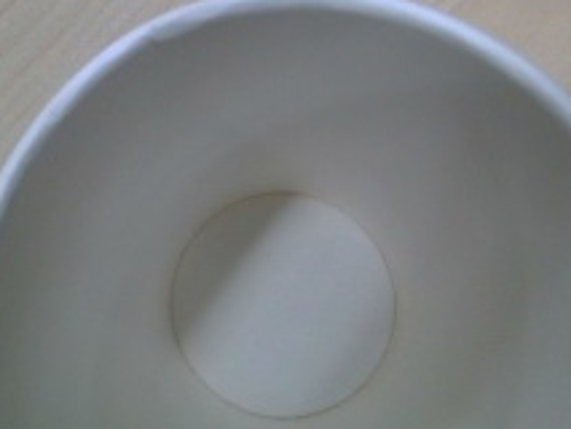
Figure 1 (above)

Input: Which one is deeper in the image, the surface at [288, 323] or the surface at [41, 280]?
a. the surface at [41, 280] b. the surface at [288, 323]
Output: b. the surface at [288, 323]
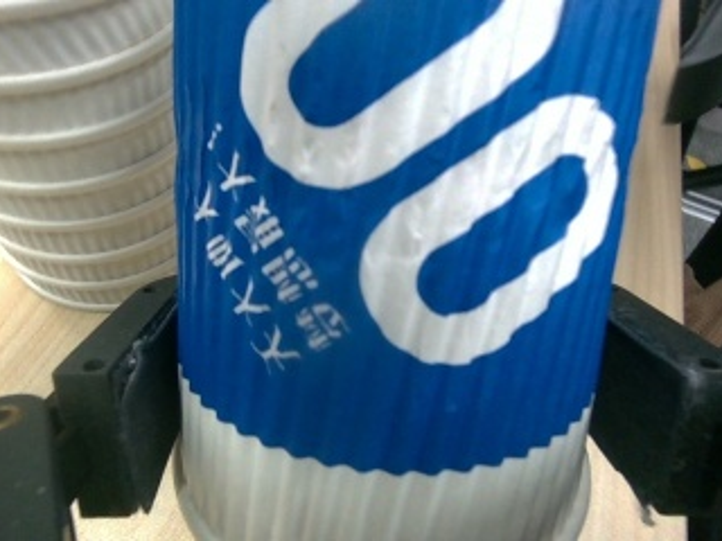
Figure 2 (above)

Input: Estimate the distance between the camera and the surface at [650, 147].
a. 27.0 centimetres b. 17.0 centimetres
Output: a. 27.0 centimetres
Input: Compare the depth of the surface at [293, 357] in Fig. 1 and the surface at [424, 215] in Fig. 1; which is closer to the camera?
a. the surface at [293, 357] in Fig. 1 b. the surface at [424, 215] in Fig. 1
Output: b. the surface at [424, 215] in Fig. 1
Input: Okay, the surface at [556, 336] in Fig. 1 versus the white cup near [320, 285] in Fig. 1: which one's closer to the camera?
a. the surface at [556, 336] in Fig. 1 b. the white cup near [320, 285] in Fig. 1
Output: a. the surface at [556, 336] in Fig. 1
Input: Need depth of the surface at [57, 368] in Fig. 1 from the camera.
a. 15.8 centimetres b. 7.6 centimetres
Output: b. 7.6 centimetres
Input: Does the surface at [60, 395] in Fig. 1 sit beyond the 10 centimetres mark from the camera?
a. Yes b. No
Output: b. No
